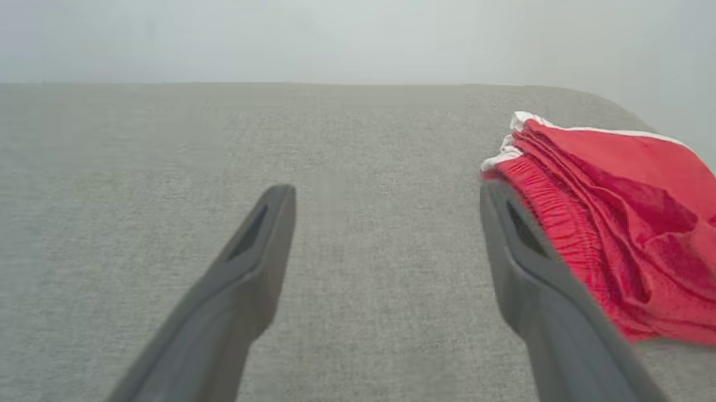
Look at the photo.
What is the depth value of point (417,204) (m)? 0.263
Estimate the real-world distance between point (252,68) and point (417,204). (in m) 0.365
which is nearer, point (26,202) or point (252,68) point (26,202)
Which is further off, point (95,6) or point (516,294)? point (95,6)
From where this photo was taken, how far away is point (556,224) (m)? 0.207
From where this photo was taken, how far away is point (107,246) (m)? 0.227
